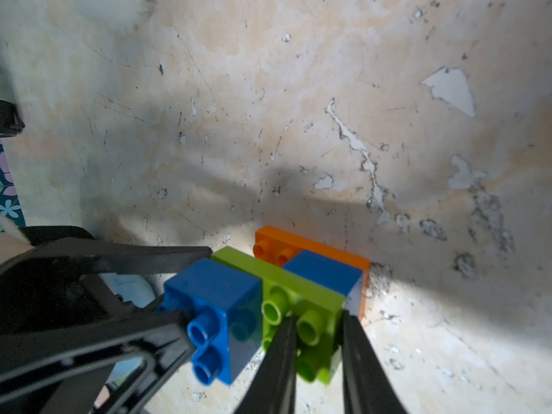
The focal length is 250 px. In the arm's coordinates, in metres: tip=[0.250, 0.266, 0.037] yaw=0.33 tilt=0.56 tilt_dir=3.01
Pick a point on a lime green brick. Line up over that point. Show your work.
Lime green brick: pixel (293, 296)
Spot straight below the gripper: (313, 330)
Offset right in the picture: about -0.005 m
Offset up in the picture: about 0.017 m
Picture right, in the arm's axes = (cos(yaw), sin(yaw)) = (cos(0.33), sin(0.33)) = (0.946, 0.324)
Picture up, in the arm's axes = (-sin(yaw), cos(yaw)) = (-0.324, 0.946)
Move = offset right * picture right + offset up * picture up = -0.005 * (0.946, 0.324) + 0.017 * (-0.324, 0.946) = (-0.010, 0.014) m
Goal = tip + move = (0.250, 0.266) + (-0.010, 0.014) = (0.240, 0.280) m
Distance to move = sqrt((-0.010)^2 + 0.014^2) = 0.017 m
Lined up before moving (within 0.02 m)? 0.017 < 0.02, so yes
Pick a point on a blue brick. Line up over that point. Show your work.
Blue brick: pixel (337, 276)
Spot straight below the gripper: (313, 330)
Offset right in the picture: about 0.005 m
Offset up in the picture: about 0.018 m
Picture right, in the arm's axes = (cos(yaw), sin(yaw)) = (cos(0.33), sin(0.33)) = (0.946, 0.324)
Picture up, in the arm's axes = (-sin(yaw), cos(yaw)) = (-0.324, 0.946)
Move = offset right * picture right + offset up * picture up = 0.005 * (0.946, 0.324) + 0.018 * (-0.324, 0.946) = (-0.001, 0.019) m
Goal = tip + move = (0.250, 0.266) + (-0.001, 0.019) = (0.249, 0.285) m
Distance to move = sqrt((-0.001)^2 + 0.019^2) = 0.019 m
Lined up before moving (within 0.02 m)? 0.019 < 0.02, so yes
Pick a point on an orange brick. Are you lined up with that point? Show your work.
Orange brick: pixel (278, 245)
Spot straight below the gripper: (313, 330)
Offset right in the picture: about -0.032 m
Offset up in the picture: about 0.017 m
Picture right, in the arm's axes = (cos(yaw), sin(yaw)) = (cos(0.33), sin(0.33)) = (0.946, 0.324)
Picture up, in the arm's axes = (-sin(yaw), cos(yaw)) = (-0.324, 0.946)
Move = offset right * picture right + offset up * picture up = -0.032 * (0.946, 0.324) + 0.017 * (-0.324, 0.946) = (-0.036, 0.006) m
Goal = tip + move = (0.250, 0.266) + (-0.036, 0.006) = (0.214, 0.272) m
Distance to move = sqrt((-0.036)^2 + 0.006^2) = 0.036 m
Lined up (within 0.02 m)? 0.036 >= 0.02, so no
